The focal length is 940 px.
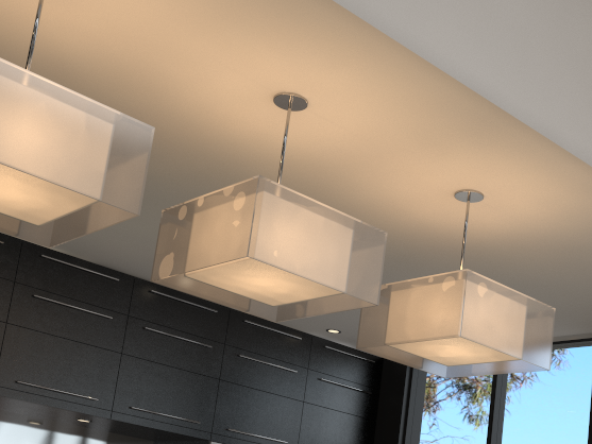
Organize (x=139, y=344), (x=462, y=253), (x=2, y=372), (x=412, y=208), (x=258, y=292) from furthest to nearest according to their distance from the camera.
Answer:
(x=139, y=344) → (x=2, y=372) → (x=412, y=208) → (x=462, y=253) → (x=258, y=292)

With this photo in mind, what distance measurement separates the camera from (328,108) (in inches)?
132

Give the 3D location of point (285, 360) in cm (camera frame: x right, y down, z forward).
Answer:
(-7, 94, 635)

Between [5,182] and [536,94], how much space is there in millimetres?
1807

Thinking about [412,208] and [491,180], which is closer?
[491,180]

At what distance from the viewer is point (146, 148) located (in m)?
2.61

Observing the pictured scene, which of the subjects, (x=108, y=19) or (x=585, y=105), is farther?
(x=585, y=105)

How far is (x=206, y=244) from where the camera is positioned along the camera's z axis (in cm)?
295

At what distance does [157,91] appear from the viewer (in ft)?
11.3

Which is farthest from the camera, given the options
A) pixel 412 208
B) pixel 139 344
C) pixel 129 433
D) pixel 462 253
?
pixel 129 433

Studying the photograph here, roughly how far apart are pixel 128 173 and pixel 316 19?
744mm

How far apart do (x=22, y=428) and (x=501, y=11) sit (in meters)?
4.01

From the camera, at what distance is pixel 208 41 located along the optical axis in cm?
307

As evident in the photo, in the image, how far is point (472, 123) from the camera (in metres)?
3.31

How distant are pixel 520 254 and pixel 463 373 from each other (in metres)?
0.80

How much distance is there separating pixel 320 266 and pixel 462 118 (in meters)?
0.78

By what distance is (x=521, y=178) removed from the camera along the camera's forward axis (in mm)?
3674

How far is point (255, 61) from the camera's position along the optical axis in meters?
3.13

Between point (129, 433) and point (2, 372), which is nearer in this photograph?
point (2, 372)

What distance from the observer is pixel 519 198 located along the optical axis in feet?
12.6

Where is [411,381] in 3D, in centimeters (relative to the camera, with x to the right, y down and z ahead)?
(84, 115, 671)

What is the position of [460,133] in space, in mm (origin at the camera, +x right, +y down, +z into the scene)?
(582, -308, 3392)

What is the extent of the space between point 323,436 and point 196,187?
2.81 metres
